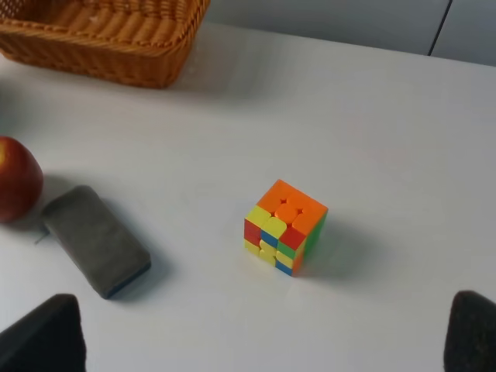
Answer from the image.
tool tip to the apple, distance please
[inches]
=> Something like 14.9 inches.
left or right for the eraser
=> I'm going with left.
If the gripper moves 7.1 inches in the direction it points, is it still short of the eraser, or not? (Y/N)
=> Y
